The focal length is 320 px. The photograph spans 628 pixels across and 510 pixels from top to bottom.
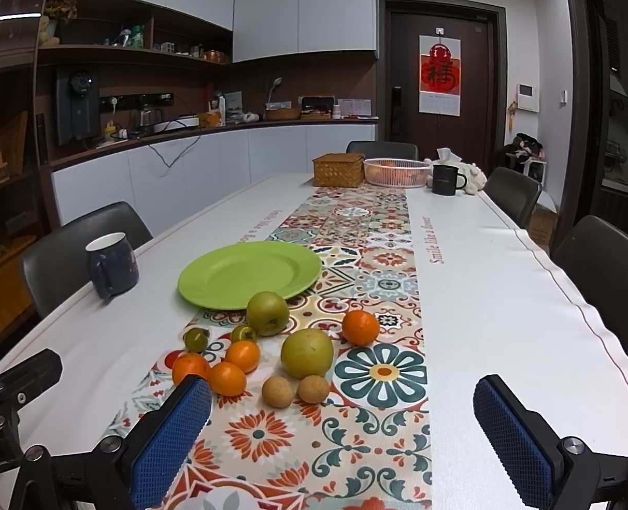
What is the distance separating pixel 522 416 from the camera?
68mm

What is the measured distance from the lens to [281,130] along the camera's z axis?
2.095 metres

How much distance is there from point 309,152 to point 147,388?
6.646 feet

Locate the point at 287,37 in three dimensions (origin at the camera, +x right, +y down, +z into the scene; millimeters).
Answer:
(-214, -1485, 1801)

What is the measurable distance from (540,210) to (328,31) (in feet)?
5.967

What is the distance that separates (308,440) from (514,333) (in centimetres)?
27.4

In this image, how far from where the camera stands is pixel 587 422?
185 mm

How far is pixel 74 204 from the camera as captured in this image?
2.897 feet

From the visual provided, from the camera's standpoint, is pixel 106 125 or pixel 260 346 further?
pixel 106 125

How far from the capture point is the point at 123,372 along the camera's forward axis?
295 millimetres

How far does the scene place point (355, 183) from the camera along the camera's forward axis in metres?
1.067

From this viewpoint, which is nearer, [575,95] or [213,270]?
[213,270]

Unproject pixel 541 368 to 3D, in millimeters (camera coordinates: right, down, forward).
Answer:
(243, 119, 264)

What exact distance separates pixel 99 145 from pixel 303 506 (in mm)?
1662

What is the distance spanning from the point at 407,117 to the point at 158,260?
2.261 metres

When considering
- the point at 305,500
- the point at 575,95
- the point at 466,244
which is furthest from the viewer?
the point at 575,95

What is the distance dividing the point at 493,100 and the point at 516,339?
241.1cm

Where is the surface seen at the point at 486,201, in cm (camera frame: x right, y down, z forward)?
(55.8, -18.7, 92.6)

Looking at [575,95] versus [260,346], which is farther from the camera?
[575,95]

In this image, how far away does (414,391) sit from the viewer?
10.40 inches

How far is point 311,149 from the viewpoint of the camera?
210.3cm

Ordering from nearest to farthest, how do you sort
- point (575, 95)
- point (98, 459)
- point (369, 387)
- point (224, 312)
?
point (98, 459) → point (369, 387) → point (224, 312) → point (575, 95)

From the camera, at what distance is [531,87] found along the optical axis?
5.690 feet
